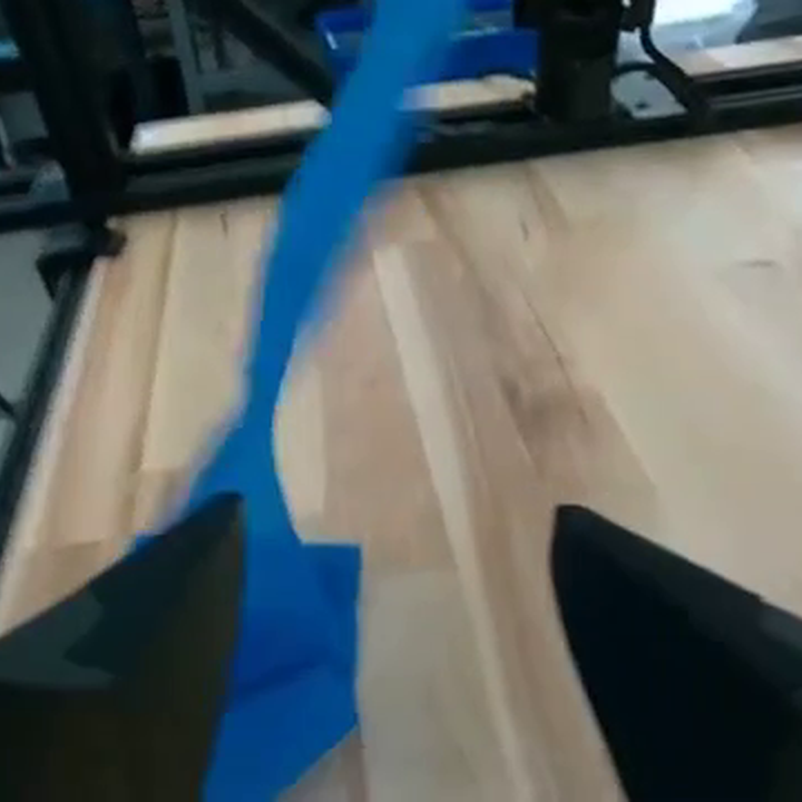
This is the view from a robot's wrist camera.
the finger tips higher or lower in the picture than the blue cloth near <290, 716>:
higher
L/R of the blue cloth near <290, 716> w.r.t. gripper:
left
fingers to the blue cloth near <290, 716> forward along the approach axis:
8.4 centimeters
